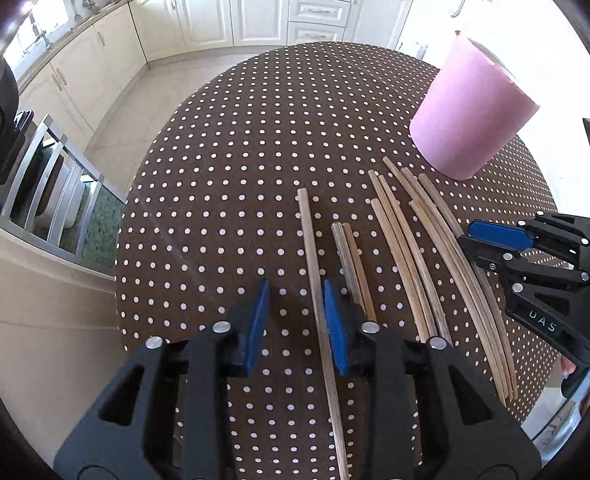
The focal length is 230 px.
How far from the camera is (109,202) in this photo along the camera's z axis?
592mm

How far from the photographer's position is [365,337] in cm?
7.5

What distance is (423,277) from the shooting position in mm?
129

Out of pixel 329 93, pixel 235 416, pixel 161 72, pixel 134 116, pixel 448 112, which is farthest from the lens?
pixel 161 72

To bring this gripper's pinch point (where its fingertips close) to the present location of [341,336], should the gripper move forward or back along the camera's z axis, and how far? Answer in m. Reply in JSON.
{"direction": "back", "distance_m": 0.052}

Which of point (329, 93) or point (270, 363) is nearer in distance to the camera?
point (270, 363)

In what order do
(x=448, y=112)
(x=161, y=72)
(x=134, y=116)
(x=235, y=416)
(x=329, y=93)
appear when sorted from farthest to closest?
(x=161, y=72) > (x=134, y=116) > (x=329, y=93) > (x=448, y=112) > (x=235, y=416)

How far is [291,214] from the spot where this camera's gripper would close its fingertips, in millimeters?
44

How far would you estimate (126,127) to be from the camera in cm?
98.7

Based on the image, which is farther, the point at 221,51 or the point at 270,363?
the point at 221,51

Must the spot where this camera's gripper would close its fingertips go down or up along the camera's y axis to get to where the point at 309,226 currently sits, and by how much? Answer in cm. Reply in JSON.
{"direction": "up", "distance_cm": 3.7}

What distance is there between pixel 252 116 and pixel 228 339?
0.16 m

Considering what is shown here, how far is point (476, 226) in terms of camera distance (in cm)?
13.6

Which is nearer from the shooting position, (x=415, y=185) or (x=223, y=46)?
(x=415, y=185)

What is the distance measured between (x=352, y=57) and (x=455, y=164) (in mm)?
186

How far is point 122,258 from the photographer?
11.9 centimetres

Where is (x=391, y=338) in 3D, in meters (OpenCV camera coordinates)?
(0.035, 0.040, 0.072)

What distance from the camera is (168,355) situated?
64mm

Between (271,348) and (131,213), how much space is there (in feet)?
0.42

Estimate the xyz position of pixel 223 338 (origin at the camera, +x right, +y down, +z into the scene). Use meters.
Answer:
(-0.026, 0.039, 0.073)

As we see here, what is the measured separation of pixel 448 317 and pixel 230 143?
198 mm

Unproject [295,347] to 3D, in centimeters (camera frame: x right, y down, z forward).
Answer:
(0.0, 6.4, 11.2)

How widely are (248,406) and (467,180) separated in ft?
0.79

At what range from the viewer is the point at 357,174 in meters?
0.15

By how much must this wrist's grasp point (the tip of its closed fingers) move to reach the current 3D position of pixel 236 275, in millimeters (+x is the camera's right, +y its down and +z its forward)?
(-33, -9, -7)

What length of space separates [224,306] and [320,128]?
143mm

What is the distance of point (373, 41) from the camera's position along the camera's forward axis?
1134 mm
